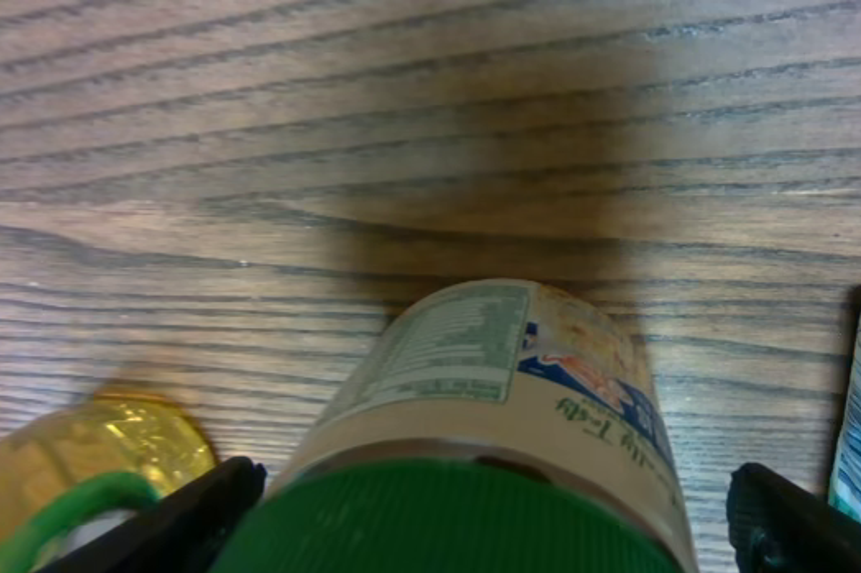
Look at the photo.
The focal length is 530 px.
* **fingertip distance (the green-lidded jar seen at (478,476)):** 3.7 cm
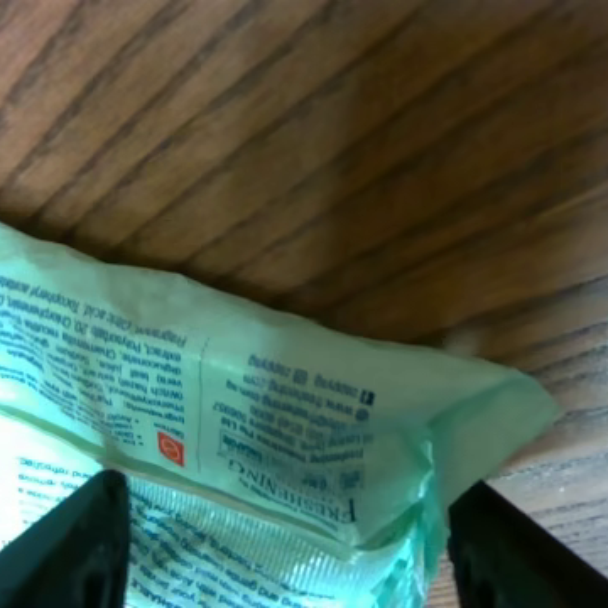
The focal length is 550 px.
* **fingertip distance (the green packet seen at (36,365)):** 5.2 cm
